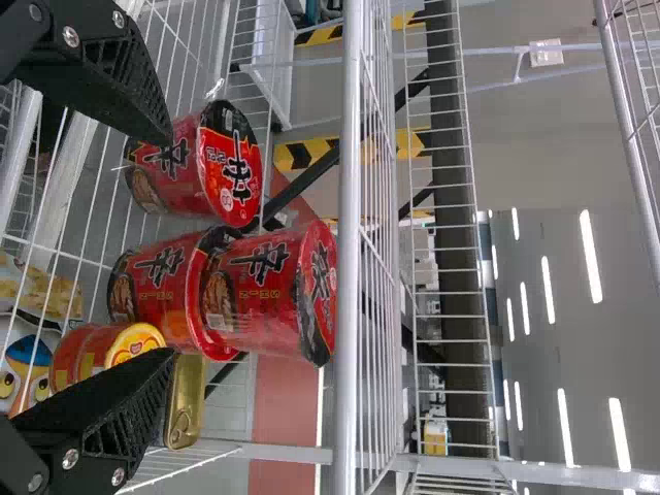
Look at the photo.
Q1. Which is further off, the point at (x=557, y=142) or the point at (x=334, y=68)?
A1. the point at (x=334, y=68)

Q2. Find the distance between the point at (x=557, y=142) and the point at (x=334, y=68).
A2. ~1.01 meters

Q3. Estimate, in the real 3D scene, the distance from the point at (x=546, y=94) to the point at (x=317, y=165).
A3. ~1.27 meters

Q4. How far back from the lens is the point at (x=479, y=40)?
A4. ~1.71 meters

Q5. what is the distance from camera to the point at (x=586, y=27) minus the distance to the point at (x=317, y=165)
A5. ~0.89 meters

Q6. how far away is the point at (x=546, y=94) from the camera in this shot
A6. ~1.56 meters

